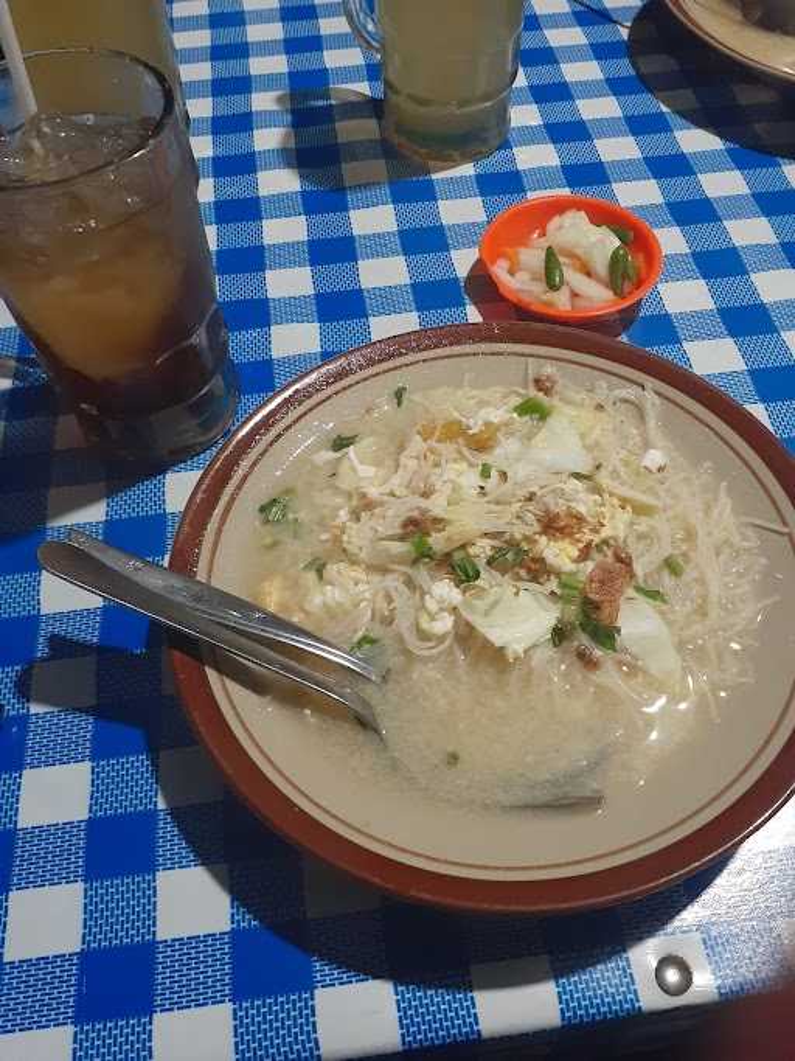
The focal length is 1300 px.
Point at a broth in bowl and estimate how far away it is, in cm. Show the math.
Location: (511, 587)
Edge pixels: (255, 522), (749, 643)
Apparent size = √((749 − 255)² + (643 − 522)²) = 509 px
Real size ≈ 16.9 cm
Depth = focal length × real size / apparent size = 1300 × 16.9 / 509 = 43.2 cm
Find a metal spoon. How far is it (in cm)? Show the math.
Location: (238, 634)
Edge pixels: (42, 546), (597, 802)
Apparent size = √((597 − 42)² + (802 − 546)²) = 611 px
Real size ≈ 19.0 cm
Depth = focal length × real size / apparent size = 1300 × 19.0 / 611 = 40.4 cm
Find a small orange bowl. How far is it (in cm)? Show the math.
Location: (536, 226)
Edge pixels: (483, 238), (662, 263)
Apparent size = √((662 − 483)² + (263 − 238)²) = 181 px
Real size ≈ 7.9 cm
Depth = focal length × real size / apparent size = 1300 × 7.9 / 181 = 56.7 cm
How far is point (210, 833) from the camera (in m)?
0.409
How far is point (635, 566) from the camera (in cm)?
43.4
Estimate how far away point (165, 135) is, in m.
0.422
